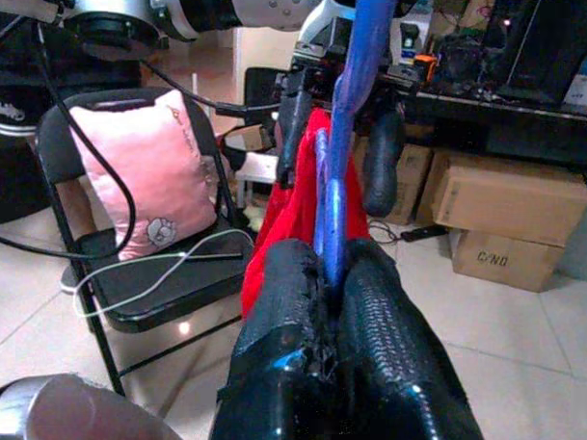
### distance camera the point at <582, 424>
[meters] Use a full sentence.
The point at <582, 424> appears at a camera distance of 0.971m.

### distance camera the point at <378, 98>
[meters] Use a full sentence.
The point at <378, 98> appears at a camera distance of 0.216m.

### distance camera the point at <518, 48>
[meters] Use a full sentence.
The point at <518, 48> appears at a camera distance of 1.067m.

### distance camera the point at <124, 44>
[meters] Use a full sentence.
The point at <124, 44> appears at a camera distance of 0.287m.

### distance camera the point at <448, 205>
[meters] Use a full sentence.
The point at <448, 205> appears at a camera distance of 1.356m.

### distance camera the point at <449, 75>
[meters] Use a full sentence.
The point at <449, 75> appears at a camera distance of 1.286m.

